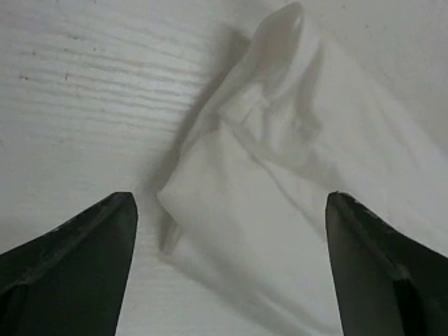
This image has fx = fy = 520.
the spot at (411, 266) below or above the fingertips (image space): below
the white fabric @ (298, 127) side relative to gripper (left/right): right
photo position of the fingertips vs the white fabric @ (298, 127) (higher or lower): lower
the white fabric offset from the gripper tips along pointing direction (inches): 3
